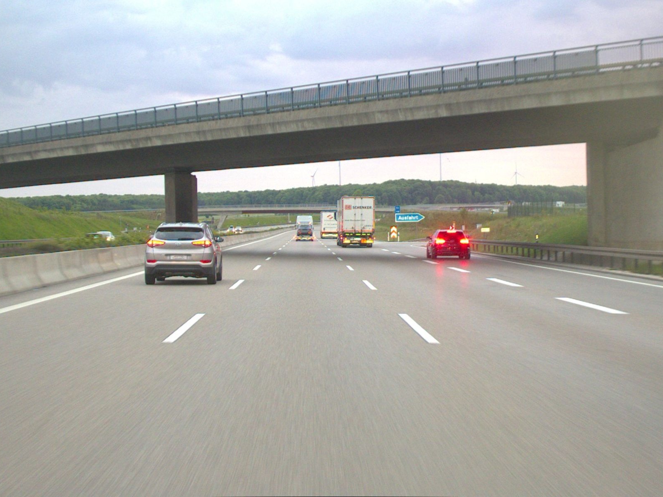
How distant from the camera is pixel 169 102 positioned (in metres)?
79.8

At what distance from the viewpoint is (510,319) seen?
22766mm

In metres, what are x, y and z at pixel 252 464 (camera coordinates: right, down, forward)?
(-0.49, 1.34, 8.90)

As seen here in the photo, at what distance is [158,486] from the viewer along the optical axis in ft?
26.7

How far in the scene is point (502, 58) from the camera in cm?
5922

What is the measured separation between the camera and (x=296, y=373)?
1438cm

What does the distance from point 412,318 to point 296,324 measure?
2582 millimetres

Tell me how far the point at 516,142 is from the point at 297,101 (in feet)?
36.0

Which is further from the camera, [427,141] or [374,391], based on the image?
[427,141]

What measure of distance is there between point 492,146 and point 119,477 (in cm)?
6420

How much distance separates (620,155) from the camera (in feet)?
218

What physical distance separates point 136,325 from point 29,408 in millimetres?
9331

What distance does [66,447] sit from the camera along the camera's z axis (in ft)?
31.2

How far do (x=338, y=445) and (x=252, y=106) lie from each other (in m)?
64.6

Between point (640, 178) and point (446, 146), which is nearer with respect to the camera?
point (640, 178)

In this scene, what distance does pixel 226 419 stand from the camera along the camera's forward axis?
437 inches

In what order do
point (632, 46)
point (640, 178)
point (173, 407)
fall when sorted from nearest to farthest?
1. point (173, 407)
2. point (632, 46)
3. point (640, 178)

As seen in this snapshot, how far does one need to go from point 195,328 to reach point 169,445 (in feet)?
34.2

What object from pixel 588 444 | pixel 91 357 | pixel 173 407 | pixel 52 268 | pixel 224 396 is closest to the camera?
pixel 588 444

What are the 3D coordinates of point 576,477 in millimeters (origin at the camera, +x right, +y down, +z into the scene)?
(1460, 1357, 8485)

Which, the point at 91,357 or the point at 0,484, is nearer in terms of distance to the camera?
the point at 0,484

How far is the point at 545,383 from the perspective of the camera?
13676 millimetres

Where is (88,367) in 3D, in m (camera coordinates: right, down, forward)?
(-2.55, 1.24, 14.88)
